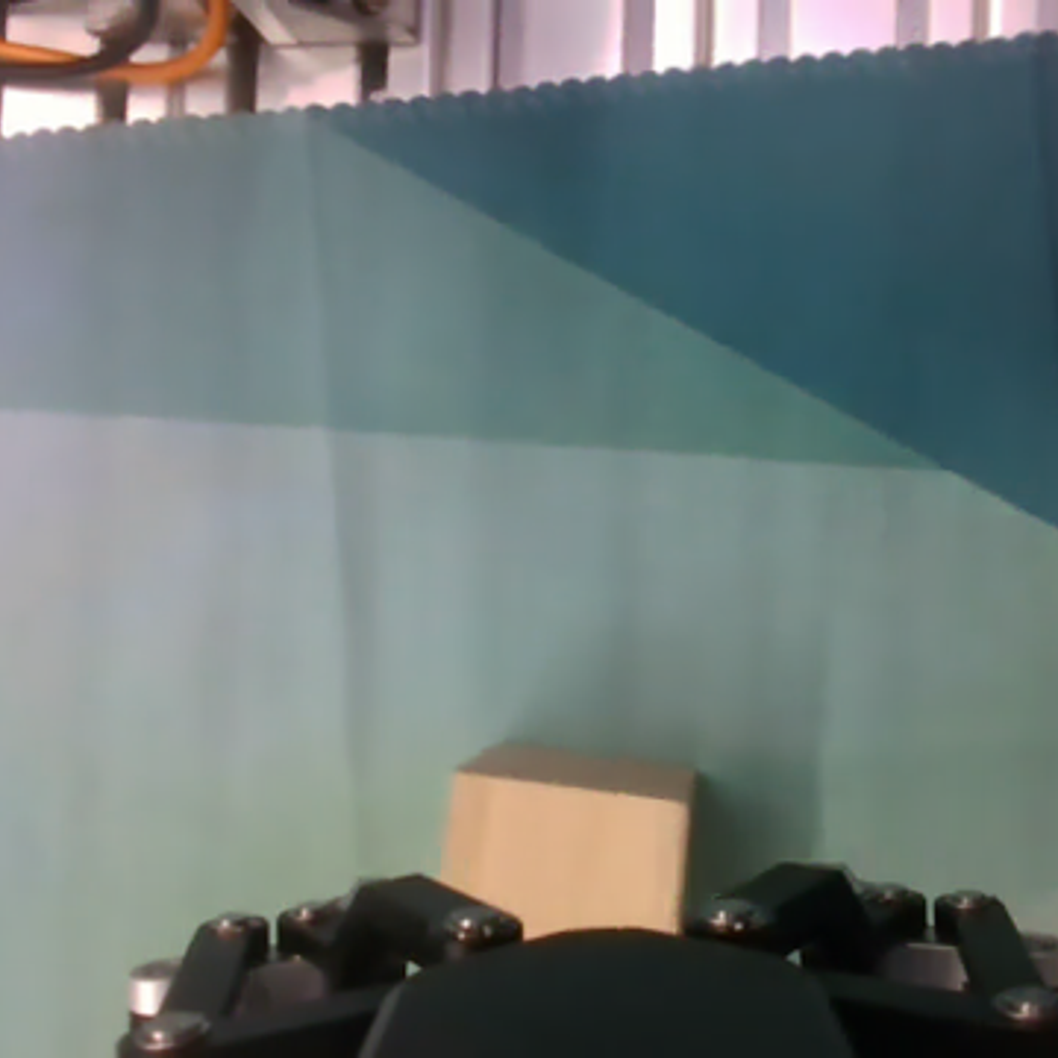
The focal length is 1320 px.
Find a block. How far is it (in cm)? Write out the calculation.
Pixel: (568, 824)
Opposite edges: (447, 829), (685, 863)
Apparent size = sqrt((685 - 447)^2 + (863 - 829)^2) = 240 px
True size: about 5.9 cm
Distance = focal length * true size / apparent size = 1320 * 5.9 / 240 = 32.5 cm
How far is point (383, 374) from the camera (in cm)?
39.3
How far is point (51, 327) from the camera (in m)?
0.40
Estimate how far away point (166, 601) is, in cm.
39.5
